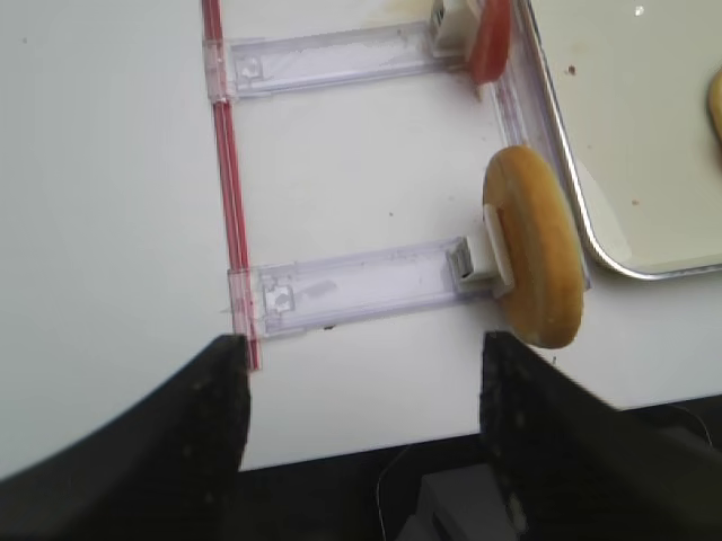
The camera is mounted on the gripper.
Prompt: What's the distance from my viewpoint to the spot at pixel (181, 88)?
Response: Around 0.328 metres

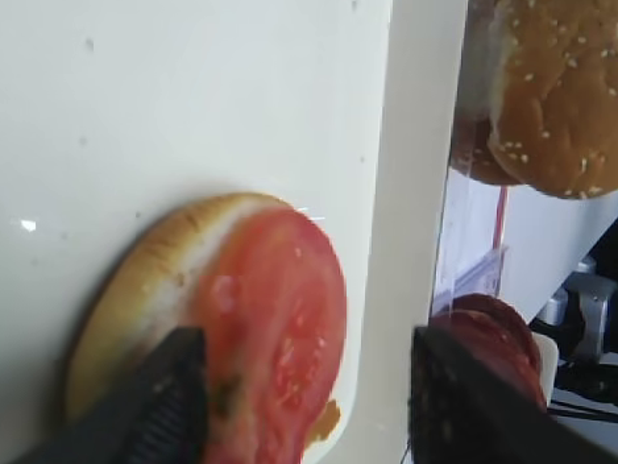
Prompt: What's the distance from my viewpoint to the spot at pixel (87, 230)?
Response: Around 0.129 metres

